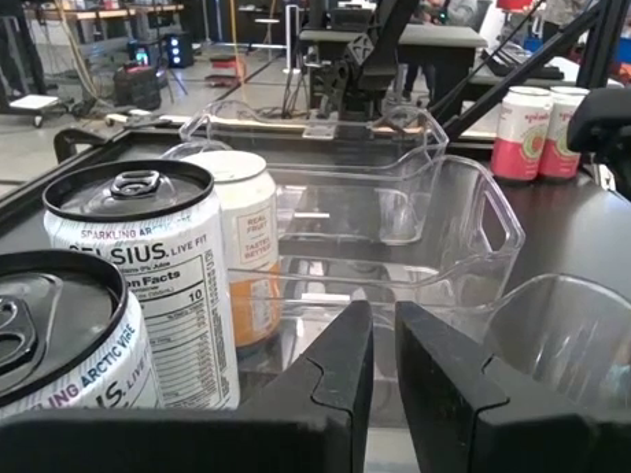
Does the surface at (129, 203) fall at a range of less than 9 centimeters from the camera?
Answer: No
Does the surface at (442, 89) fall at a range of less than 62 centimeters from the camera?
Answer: No
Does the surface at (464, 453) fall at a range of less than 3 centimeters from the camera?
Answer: No
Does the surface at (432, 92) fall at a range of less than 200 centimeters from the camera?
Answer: Yes
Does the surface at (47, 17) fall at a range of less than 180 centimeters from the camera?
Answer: No
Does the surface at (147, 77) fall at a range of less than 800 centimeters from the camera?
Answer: Yes
